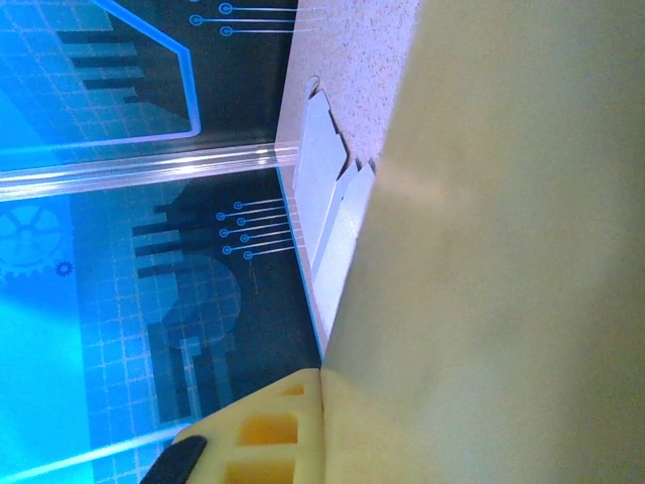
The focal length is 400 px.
[INFO] nearer of the surface at (30, 392) and the surface at (320, 298): surface at (320, 298)
[INFO] 3D dist the surface at (212, 107) to the surface at (225, 21) (meters): 0.183
[INFO] the surface at (102, 356) camera distance (meters): 0.691
[INFO] distance camera to the surface at (53, 140) (meters): 0.674
